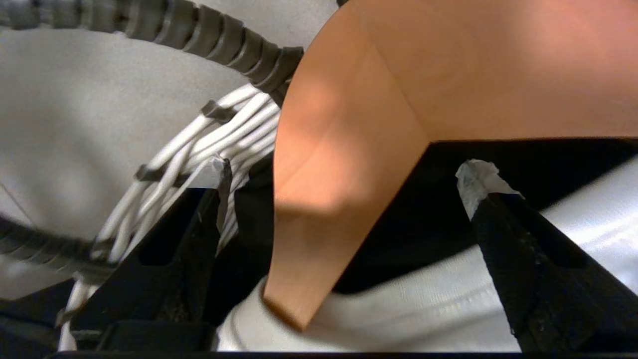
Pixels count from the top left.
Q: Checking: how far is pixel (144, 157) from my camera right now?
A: 469 mm
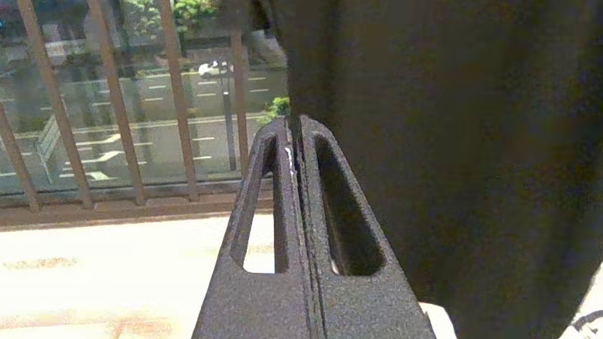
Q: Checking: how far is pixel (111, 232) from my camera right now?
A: 1093 mm
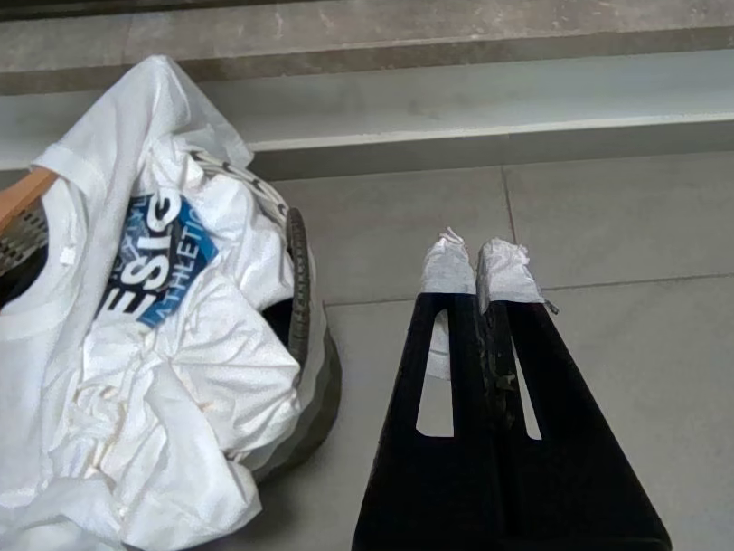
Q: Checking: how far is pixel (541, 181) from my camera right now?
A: 926 mm
